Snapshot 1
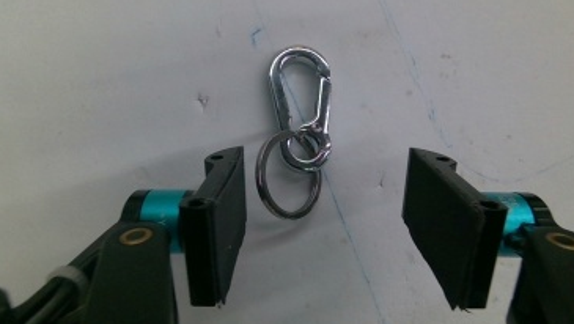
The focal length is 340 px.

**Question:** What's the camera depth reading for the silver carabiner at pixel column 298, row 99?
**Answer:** 13.4 cm

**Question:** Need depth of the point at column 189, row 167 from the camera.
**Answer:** 12.3 cm

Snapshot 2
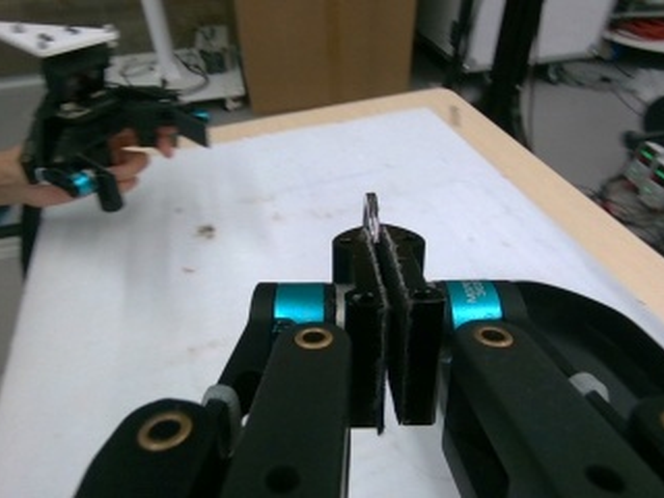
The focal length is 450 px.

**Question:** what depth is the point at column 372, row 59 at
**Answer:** 209.9 cm

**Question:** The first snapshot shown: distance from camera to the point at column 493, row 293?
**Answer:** 13.3 cm

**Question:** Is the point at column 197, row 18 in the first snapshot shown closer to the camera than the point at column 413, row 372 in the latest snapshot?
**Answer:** no

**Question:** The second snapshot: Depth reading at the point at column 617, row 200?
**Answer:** 162.0 cm

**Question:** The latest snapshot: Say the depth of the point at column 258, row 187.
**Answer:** 51.9 cm

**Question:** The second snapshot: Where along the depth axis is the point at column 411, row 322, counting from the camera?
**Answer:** 7.9 cm

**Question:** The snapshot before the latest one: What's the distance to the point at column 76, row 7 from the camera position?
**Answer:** 12.6 cm

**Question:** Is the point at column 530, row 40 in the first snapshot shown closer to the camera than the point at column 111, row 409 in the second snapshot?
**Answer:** yes

